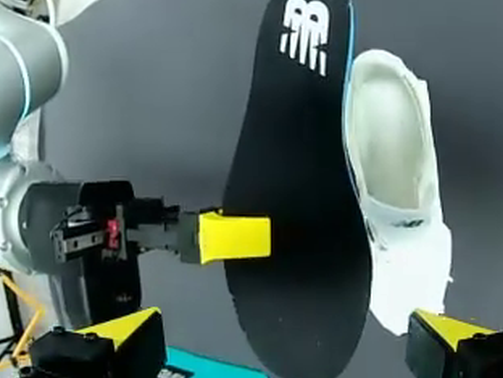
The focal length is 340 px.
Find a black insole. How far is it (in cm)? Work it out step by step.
Location: (302, 298)
Edges: (227, 185), (349, 179)
Span in the image = √((349 - 227)² + (185 - 179)²) = 122 px
Actual span ≈ 7.3 cm
Distance from the camera = focal length × actual span / span in the image = 340 × 7.3 / 122 = 20.3 cm
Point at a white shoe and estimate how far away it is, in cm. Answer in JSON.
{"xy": [389, 133], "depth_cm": 30.8}
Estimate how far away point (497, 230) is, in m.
0.334
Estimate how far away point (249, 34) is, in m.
0.444
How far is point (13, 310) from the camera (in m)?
2.164
